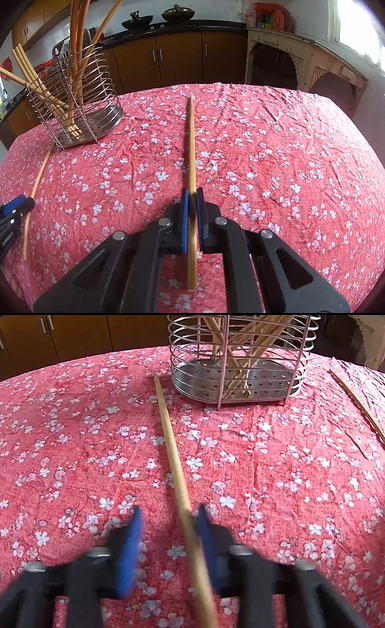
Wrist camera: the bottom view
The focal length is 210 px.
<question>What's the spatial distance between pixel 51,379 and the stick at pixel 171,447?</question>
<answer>8 inches.</answer>
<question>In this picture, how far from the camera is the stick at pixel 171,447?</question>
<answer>6 inches.</answer>
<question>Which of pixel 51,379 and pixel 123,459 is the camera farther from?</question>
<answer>Pixel 51,379.</answer>
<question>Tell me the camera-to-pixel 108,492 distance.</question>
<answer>5 inches.</answer>
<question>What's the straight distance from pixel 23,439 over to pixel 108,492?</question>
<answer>5 inches.</answer>
